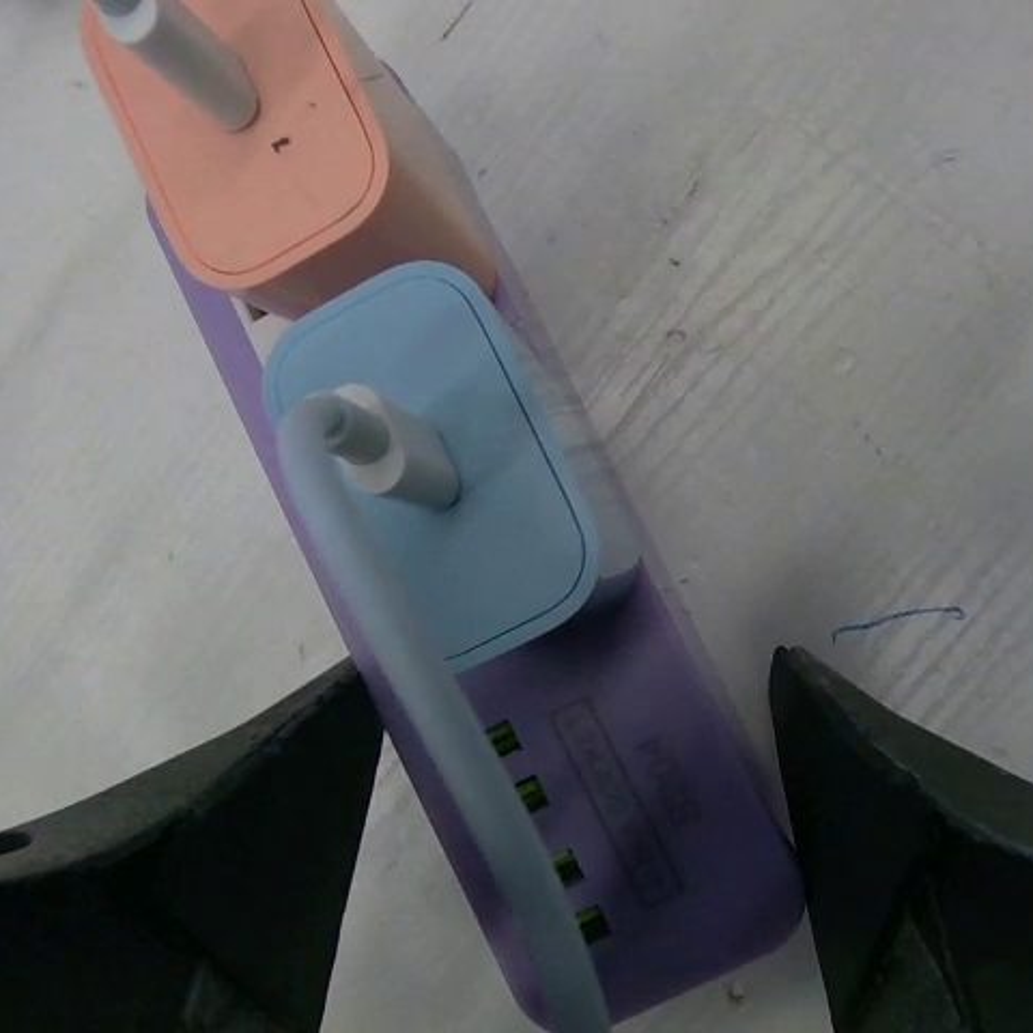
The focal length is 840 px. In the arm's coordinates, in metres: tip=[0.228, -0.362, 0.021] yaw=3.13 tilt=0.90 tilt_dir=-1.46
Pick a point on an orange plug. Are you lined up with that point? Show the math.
Orange plug: pixel (261, 140)
Where the gripper would land if lowered straight down: (583, 662)
Gap right in the image ≈ -0.024 m
Gap up in the image ≈ 0.063 m
Image right, in the arm's axes = (cos(yaw), sin(yaw)) = (cos(3.13), sin(3.13)) = (-1.000, 0.012)
Image up, in the arm's axes = (-sin(yaw), cos(yaw)) = (-0.012, -1.000)
Move = gap right × image right + gap up × image up = -0.024 × (-1.000, 0.012) + 0.063 × (-0.012, -1.000) = (0.023, -0.063) m
Target = tip + move = (0.228, -0.362) + (0.023, -0.063) = (0.251, -0.425) m
Distance to move = √(0.023² + (-0.063)²) = 0.067 m
Lined up (within 0.02 m)? 0.067 ≥ 0.02, so no
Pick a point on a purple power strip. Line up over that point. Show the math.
Purple power strip: pixel (670, 827)
Where the gripper would land if lowered straight down: (583, 662)
Gap right in the image ≈ 0.017 m
Gap up in the image ≈ -0.021 m
Image right, in the arm's axes = (cos(yaw), sin(yaw)) = (cos(3.13), sin(3.13)) = (-1.000, 0.012)
Image up, in the arm's axes = (-sin(yaw), cos(yaw)) = (-0.012, -1.000)
Move = gap right × image right + gap up × image up = 0.017 × (-1.000, 0.012) + (-0.021) × (-0.012, -1.000) = (-0.017, 0.021) m
Target = tip + move = (0.228, -0.362) + (-0.017, 0.021) = (0.211, -0.341) m
Distance to move = √((-0.017)² + 0.021²) = 0.027 m
Lined up already (within 0.02 m)? 0.027 ≥ 0.02, so no
